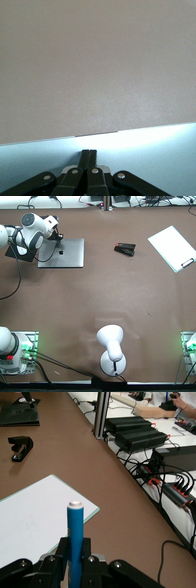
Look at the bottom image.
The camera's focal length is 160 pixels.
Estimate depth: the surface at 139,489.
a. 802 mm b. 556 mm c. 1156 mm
b
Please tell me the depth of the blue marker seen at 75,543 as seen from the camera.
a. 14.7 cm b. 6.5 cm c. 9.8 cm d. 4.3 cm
a
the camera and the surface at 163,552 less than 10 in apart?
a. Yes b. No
b
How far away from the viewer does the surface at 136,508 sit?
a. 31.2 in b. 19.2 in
b
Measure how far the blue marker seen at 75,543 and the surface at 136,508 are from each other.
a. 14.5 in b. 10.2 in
a
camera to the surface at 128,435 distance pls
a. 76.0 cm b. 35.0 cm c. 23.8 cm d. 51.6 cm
a
